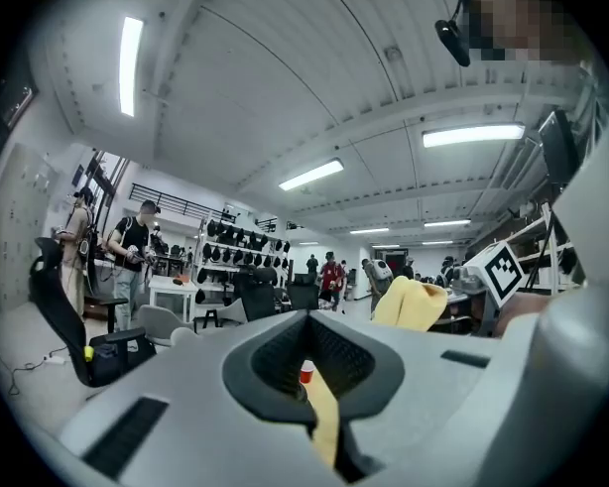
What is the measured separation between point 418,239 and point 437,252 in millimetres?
941

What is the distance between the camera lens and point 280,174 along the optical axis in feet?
8.905

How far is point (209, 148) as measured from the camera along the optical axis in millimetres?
2001

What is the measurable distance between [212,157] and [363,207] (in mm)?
3610

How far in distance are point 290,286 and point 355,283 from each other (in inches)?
156.79

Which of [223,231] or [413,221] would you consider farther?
[413,221]

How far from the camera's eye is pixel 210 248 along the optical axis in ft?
7.704

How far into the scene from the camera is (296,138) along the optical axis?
5.923ft

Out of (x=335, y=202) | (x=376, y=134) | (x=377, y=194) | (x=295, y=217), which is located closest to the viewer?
(x=376, y=134)

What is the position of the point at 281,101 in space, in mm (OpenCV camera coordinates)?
(-264, -1557, 1256)

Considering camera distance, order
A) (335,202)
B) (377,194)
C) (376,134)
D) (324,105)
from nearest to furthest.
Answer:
(324,105) < (376,134) < (377,194) < (335,202)

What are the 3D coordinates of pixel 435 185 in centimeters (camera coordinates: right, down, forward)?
(253.9, -109.7, 221.9)

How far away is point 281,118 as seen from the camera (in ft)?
4.897

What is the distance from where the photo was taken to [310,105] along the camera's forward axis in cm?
128.7

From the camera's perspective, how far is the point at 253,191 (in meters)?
3.522

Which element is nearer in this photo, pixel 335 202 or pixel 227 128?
pixel 227 128

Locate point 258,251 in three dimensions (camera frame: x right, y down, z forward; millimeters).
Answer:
(-987, 173, 3135)

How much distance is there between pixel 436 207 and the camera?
302.3 cm

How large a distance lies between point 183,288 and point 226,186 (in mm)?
2503

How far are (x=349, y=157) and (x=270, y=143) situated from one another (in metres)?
1.222

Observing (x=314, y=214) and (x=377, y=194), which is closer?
(x=377, y=194)

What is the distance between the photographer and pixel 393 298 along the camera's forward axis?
206 millimetres

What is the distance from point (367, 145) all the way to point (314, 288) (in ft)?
7.142
